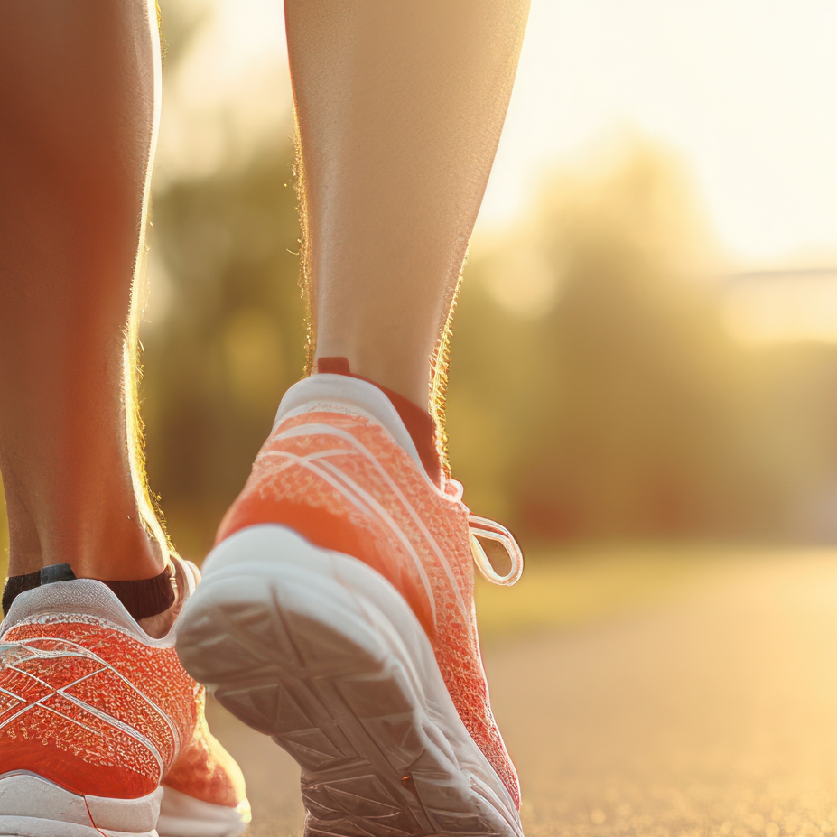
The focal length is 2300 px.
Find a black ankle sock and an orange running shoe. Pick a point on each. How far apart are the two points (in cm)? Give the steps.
Black ankle sock: pixel (126, 592), depth ≈ 93.3 cm
Orange running shoe: pixel (363, 640), depth ≈ 74.9 cm
Offset across the image ≈ 11.2 cm
Depth offset = 93.3 - 74.9 = 18.4 cm
Straight-line distance = √(offset across the image² + depth offset²) = √(11.2² + 18.4²) = 21.5 cm
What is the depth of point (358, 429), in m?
0.81
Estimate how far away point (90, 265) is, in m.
0.93
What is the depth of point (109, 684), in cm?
87.1
